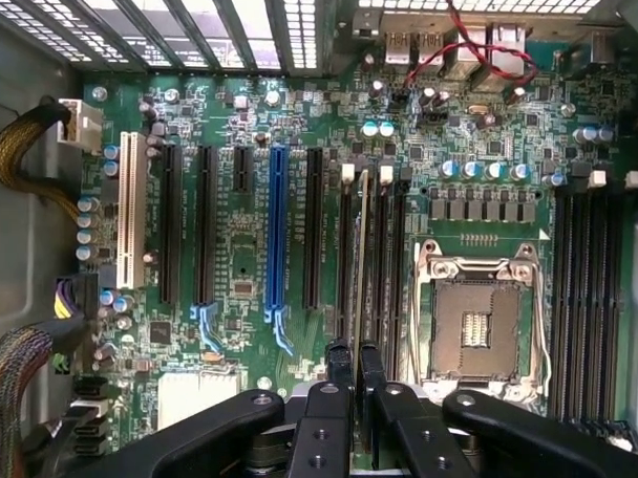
[request] distance from camera to the motherboard located at (235,257)?
[reply] Its depth is about 0.238 m.
[request] distance from camera to pixel (438,373)?
[reply] Its depth is about 0.235 m.
[request] distance from camera to the empty processor socket located at (475,326)?
[reply] Its depth is about 0.236 m.
[request] distance from camera to pixel (73,406)?
[reply] Its depth is about 0.229 m.
[request] distance from camera to pixel (106,218)?
[reply] Its depth is about 0.236 m.
[request] distance from camera to pixel (19,282)?
[reply] Its depth is about 0.202 m.
[request] How far away from the viewer does pixel (571,295) sit?
[reply] Around 0.235 m.
